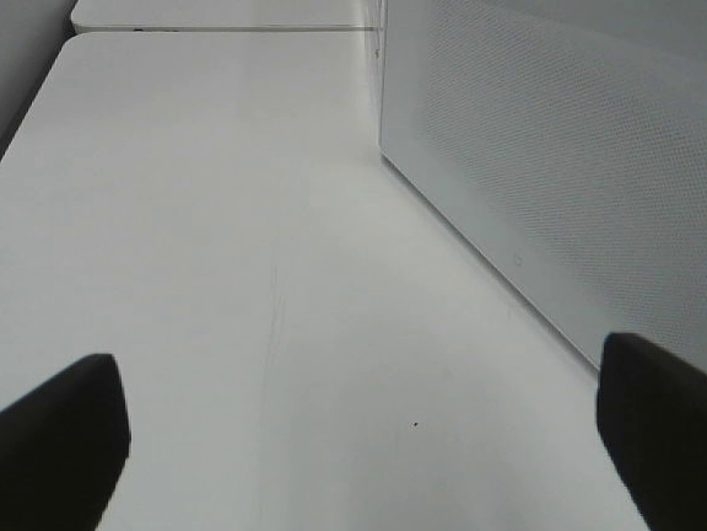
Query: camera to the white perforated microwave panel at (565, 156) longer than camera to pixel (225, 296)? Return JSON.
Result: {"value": false}
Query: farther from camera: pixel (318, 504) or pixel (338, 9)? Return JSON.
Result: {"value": "pixel (338, 9)"}
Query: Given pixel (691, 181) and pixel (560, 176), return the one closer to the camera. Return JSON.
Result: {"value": "pixel (691, 181)"}
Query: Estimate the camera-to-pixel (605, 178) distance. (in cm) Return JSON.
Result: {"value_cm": 32.2}
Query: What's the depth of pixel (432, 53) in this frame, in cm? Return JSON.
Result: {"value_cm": 40.7}
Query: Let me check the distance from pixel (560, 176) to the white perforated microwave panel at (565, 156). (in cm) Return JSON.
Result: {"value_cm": 1.4}
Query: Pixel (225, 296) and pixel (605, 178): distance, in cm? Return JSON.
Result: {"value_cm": 27.3}
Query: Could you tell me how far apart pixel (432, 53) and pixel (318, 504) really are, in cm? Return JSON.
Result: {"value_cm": 29.5}
